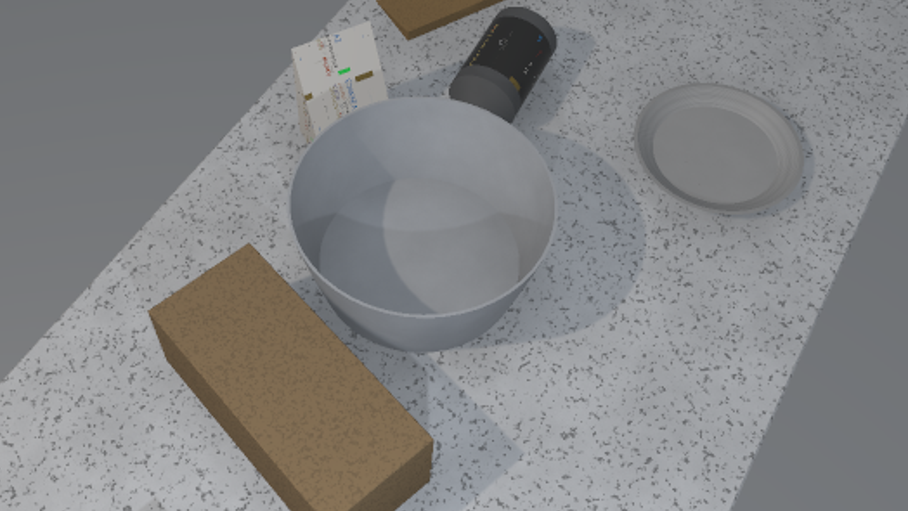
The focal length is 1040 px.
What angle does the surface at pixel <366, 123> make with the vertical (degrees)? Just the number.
11
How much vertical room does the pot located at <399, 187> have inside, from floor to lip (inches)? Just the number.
3.5
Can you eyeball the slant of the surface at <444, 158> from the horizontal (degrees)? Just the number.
77
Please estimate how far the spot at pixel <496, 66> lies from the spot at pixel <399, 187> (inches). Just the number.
5.6
